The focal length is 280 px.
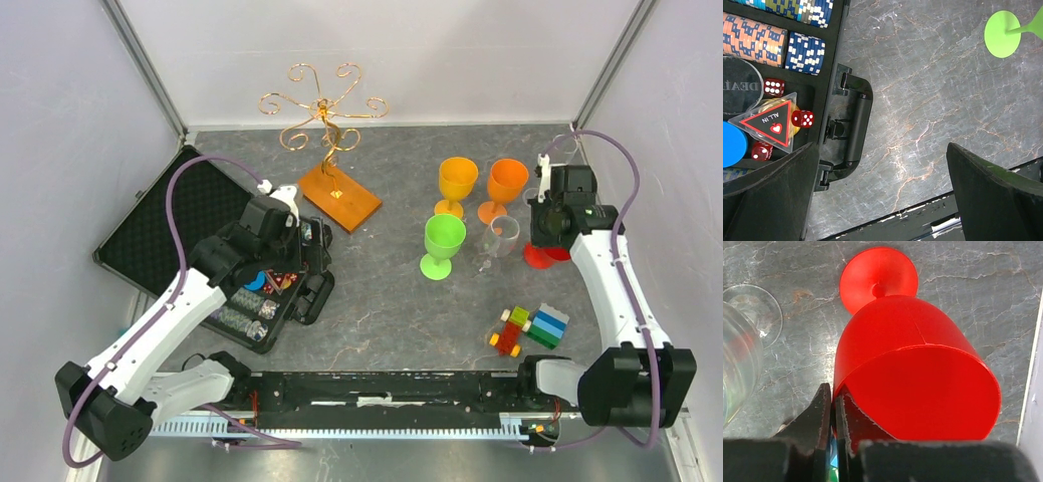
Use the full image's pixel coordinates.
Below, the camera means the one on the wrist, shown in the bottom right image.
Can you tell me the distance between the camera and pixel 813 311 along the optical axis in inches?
10.69

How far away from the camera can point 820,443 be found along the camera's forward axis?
7.2 cm

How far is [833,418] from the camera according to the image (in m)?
0.103

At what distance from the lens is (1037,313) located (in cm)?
33.5

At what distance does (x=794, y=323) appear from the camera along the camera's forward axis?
0.887 feet

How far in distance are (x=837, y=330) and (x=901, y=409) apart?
143 mm

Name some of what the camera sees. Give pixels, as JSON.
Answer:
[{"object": "red glass", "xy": [913, 376]}]

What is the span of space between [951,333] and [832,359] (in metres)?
0.182

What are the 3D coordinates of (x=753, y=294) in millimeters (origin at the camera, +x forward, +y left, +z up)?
(252, 125, 64)

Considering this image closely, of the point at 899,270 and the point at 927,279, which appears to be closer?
the point at 899,270

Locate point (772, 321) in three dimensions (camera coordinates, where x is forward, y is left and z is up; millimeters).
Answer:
(264, 111, 40)

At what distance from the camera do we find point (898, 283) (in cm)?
27.1

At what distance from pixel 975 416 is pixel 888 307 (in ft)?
0.225

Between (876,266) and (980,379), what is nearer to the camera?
(980,379)

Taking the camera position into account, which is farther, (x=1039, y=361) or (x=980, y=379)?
(x=1039, y=361)

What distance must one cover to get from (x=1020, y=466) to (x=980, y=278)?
0.978 ft

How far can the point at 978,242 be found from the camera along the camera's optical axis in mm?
292

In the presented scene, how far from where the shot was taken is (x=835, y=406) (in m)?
0.110
